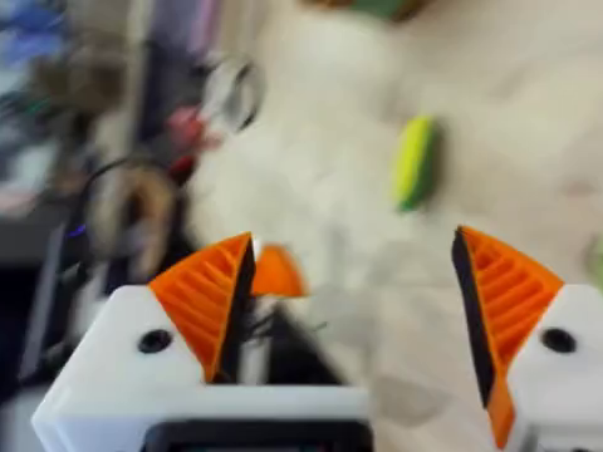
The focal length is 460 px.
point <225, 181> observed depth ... 873 mm
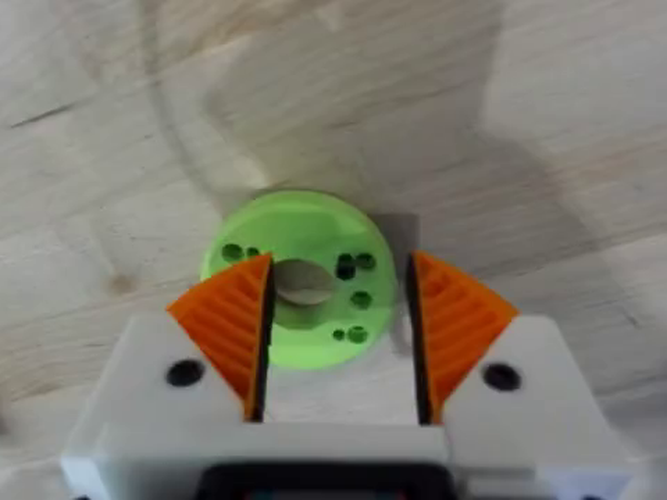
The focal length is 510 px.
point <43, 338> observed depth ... 270 mm
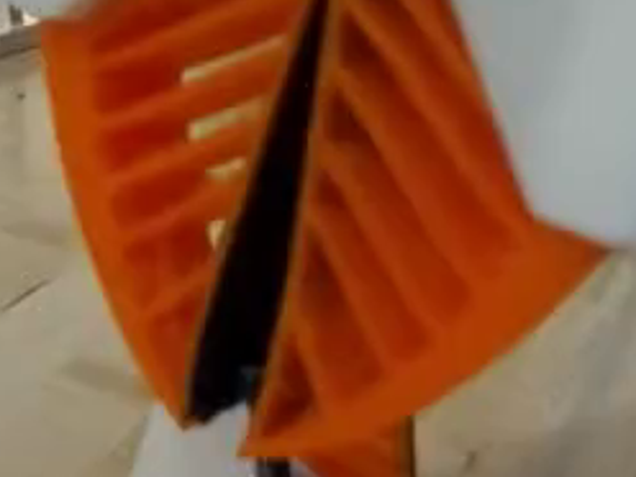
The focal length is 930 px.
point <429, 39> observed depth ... 113 mm
